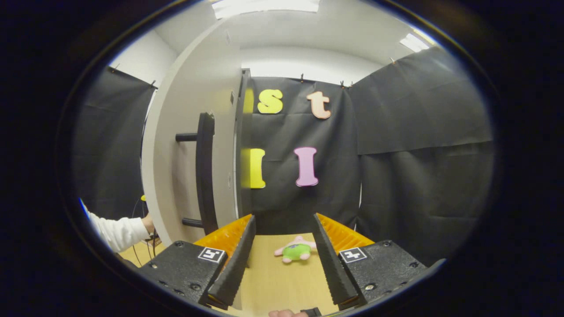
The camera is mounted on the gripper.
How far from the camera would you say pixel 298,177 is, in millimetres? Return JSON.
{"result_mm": 865}
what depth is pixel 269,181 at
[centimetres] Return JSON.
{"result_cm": 87}
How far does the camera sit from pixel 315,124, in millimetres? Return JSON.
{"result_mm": 884}
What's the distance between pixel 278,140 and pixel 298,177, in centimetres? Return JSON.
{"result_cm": 30}
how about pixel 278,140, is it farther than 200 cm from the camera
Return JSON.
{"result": false}
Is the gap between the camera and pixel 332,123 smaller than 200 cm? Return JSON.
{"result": true}
